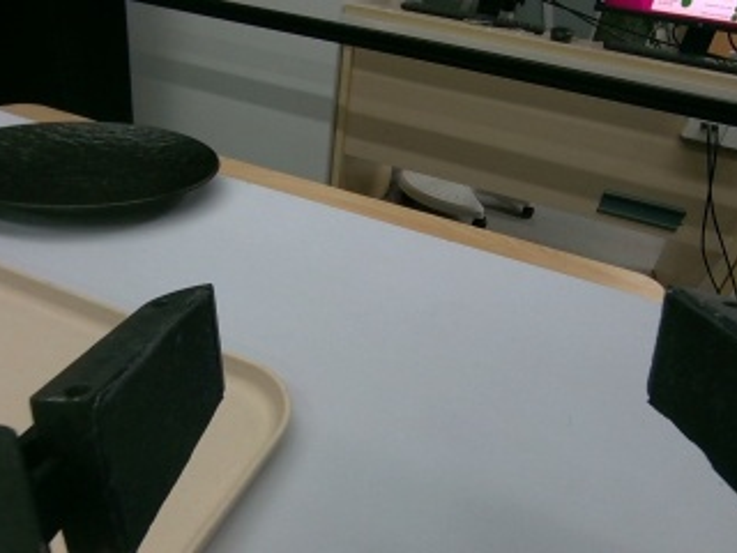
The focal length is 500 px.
**Question:** What's the camera depth reading for the point at column 374, row 374? I need it in centimeters. Just the number.
**Answer:** 27.0

**Question:** What's the depth to the plate at pixel column 65, row 162? I need it in centimeters. Just the number.
**Answer:** 44.3

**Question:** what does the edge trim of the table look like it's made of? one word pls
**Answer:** wood

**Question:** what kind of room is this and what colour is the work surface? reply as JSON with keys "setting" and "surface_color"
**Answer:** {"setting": "office or lab", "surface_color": "white"}

**Question:** What depth does the camera see the wooden desk at pixel column 546, row 104 at? I need it in centimeters. Just the number.
**Answer:** 124.4

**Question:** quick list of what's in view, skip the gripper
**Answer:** dark round dish, beige tray, white-topped table, desk, part of a screen, cables

**Question:** Let me know the depth of the point at column 309, row 316. I need it in centimeters. Just the number.
**Answer:** 30.6

